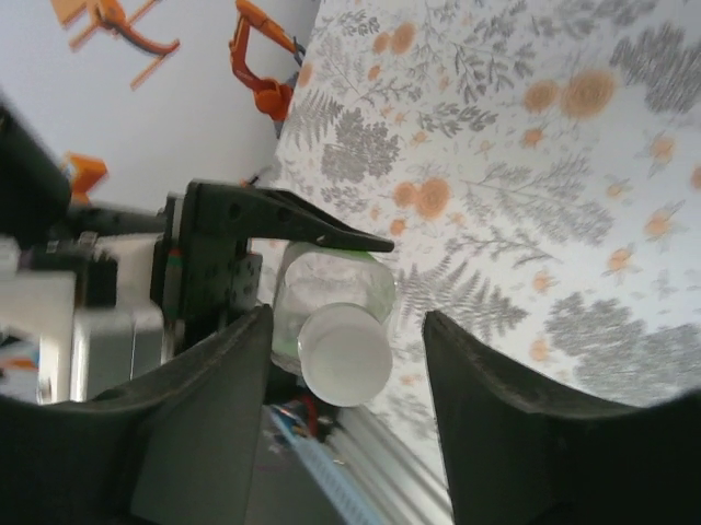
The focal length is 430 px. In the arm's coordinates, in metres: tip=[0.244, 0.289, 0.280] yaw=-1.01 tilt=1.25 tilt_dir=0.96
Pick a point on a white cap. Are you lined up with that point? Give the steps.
White cap: at (344, 347)
Spot straight below the gripper: (347, 316)
Gap right in the picture ≈ 0.001 m
Gap up in the picture ≈ -0.011 m
Picture right, in the arm's axes = (cos(yaw), sin(yaw)) = (cos(-1.01), sin(-1.01)) = (0.532, -0.847)
Picture up, in the arm's axes = (-sin(yaw), cos(yaw)) = (0.847, 0.532)
Move = gap right · picture right + gap up · picture up = 0.001 · (0.532, -0.847) + (-0.011) · (0.847, 0.532) = (-0.009, -0.007) m
Target = tip + move = (0.244, 0.289) + (-0.009, -0.007) = (0.235, 0.282) m
Distance to move = √((-0.009)² + (-0.007)²) = 0.011 m
Lined up (within 0.02 m)? 0.011 < 0.02, so yes
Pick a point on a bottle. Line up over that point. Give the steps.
Bottle: at (334, 294)
Spot straight below the gripper: (347, 316)
Gap right in the picture ≈ -0.026 m
Gap up in the picture ≈ 0.010 m
Picture right, in the arm's axes = (cos(yaw), sin(yaw)) = (cos(-1.01), sin(-1.01)) = (0.532, -0.847)
Picture up, in the arm's axes = (-sin(yaw), cos(yaw)) = (0.847, 0.532)
Move = gap right · picture right + gap up · picture up = -0.026 · (0.532, -0.847) + 0.010 · (0.847, 0.532) = (-0.005, 0.027) m
Target = tip + move = (0.244, 0.289) + (-0.005, 0.027) = (0.239, 0.316) m
Distance to move = √((-0.005)² + 0.027²) = 0.027 m
Lined up before moving (within 0.02 m)? 0.027 ≥ 0.02, so no
